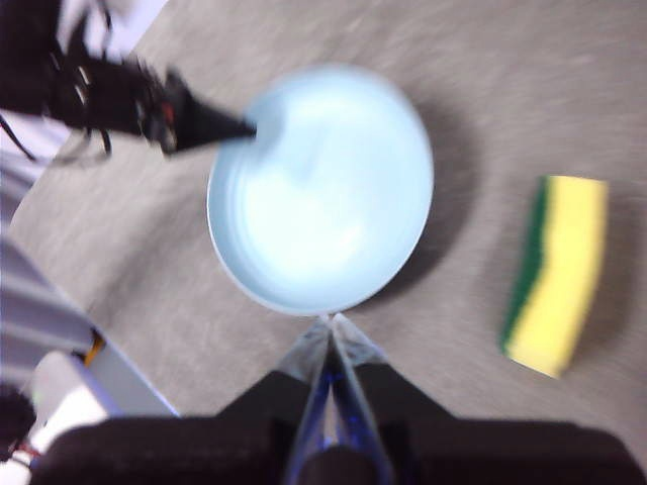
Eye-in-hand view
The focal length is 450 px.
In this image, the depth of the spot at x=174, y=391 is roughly 16.2 inches.
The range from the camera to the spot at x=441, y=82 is 16.1 inches.
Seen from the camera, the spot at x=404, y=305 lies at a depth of 13.3 inches.
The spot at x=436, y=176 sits 14.6 inches from the camera.
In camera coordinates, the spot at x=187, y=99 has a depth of 13.9 inches.
